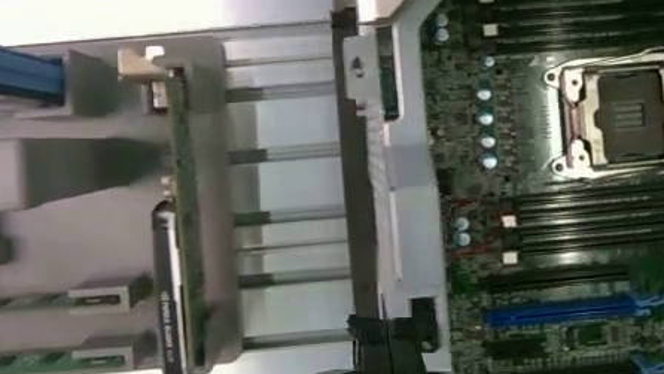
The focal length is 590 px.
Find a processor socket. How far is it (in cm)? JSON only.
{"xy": [629, 106], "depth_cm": 36.5}
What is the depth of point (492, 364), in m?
0.362
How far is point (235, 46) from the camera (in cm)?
38.2
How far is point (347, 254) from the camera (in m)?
0.379
